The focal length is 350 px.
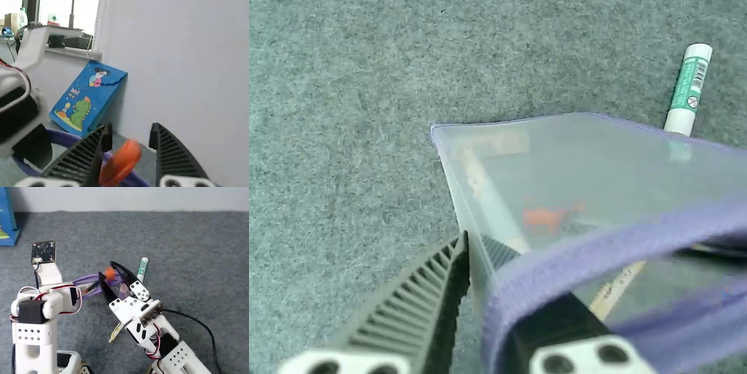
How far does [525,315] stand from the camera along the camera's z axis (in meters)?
0.091

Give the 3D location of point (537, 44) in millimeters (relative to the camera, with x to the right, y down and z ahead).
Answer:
(34, -120, 297)

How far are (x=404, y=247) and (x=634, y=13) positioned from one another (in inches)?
10.96

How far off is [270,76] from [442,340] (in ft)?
0.895

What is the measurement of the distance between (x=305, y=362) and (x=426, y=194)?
0.205m

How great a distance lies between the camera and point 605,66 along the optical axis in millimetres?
301

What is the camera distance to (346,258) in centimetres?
26.1

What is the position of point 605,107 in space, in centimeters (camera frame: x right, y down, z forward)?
(9.2, -6.7, 29.6)

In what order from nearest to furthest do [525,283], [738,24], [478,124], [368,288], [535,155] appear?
1. [525,283]
2. [535,155]
3. [368,288]
4. [478,124]
5. [738,24]

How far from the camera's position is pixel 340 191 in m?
0.266

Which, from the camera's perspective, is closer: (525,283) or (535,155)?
(525,283)

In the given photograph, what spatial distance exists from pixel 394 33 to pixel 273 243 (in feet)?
0.610

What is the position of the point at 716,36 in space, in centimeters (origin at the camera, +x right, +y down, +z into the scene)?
(19.8, -13.6, 31.6)

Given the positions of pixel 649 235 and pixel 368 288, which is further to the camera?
pixel 368 288

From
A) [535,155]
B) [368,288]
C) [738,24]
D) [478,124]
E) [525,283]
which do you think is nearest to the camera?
[525,283]

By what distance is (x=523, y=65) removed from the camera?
11.56 inches

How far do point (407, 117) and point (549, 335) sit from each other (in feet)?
0.748

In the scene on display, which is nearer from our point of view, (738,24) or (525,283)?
(525,283)

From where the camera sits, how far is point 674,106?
0.294m

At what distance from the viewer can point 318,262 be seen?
259mm

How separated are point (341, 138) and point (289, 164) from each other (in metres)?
0.042

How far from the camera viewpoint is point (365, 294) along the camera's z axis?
259mm

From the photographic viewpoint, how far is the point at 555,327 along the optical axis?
0.089 meters
